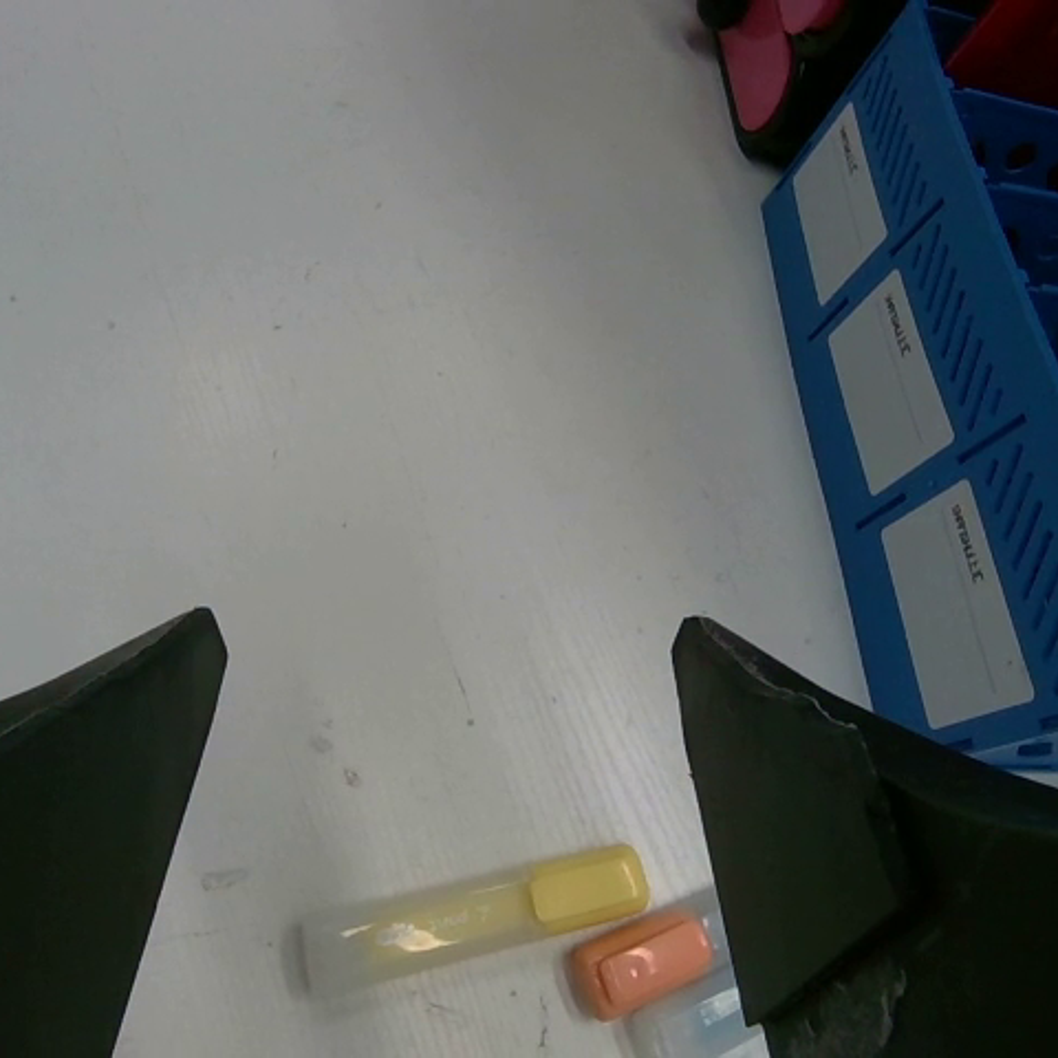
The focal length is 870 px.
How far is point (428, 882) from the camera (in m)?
0.29
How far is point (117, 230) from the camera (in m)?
0.37
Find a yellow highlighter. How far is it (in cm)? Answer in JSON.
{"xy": [373, 942], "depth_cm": 27.8}
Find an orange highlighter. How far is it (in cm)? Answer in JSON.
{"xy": [662, 953], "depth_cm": 28.5}
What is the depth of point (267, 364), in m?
0.36
